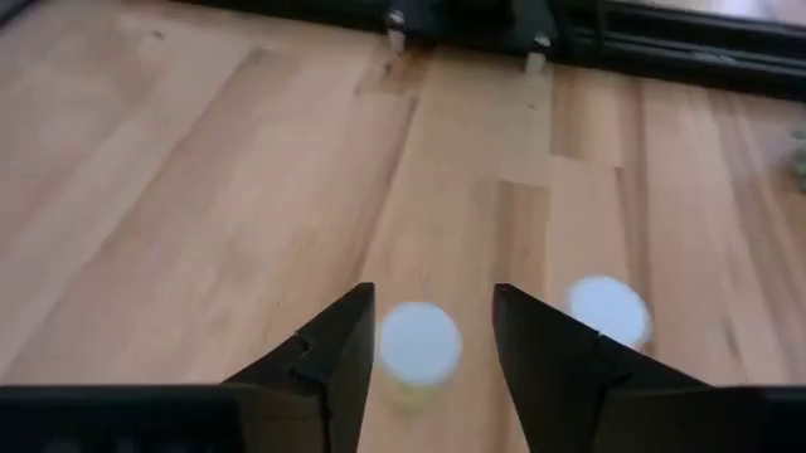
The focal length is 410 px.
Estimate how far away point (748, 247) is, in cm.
22.6
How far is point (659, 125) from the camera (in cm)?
28.0
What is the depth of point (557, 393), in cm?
7.2
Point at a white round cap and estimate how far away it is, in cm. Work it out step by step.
Pixel: (421, 337)
Opposite edges: (421, 302), (421, 385)
Apparent size = 385 - 302 = 83 px
Physical size ≈ 2.7 cm
Depth = focal length * physical size / apparent size = 410 * 2.7 / 83 = 13.3 cm
